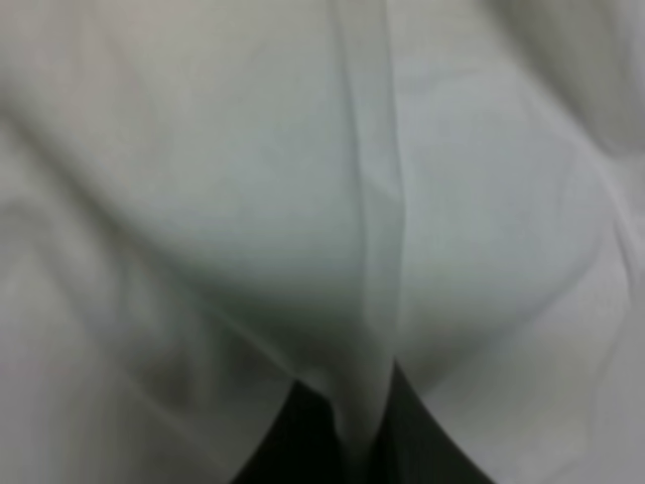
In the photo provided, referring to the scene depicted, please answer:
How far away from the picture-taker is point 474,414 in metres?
0.185

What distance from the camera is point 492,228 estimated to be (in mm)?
168

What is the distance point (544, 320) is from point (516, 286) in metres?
0.016

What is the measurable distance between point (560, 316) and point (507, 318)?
0.056 ft

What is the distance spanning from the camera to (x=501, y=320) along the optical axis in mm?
178

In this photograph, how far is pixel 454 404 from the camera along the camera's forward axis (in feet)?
0.600

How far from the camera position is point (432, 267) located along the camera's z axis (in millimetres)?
168

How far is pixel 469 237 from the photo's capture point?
16.7 centimetres

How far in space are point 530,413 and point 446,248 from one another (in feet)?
0.201

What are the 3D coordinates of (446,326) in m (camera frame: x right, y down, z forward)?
(0.035, 0.024, 0.175)

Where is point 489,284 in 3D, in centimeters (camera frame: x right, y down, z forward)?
(4.6, 1.2, 17.2)

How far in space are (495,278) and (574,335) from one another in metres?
0.034

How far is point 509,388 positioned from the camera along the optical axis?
0.607 feet

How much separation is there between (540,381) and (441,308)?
0.137 feet

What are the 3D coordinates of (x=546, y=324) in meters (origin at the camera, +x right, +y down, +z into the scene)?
(0.065, 0.024, 0.182)

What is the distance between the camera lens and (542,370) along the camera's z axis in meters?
0.185

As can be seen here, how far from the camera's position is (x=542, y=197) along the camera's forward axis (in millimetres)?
169

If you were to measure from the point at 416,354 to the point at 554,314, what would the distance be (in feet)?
0.142
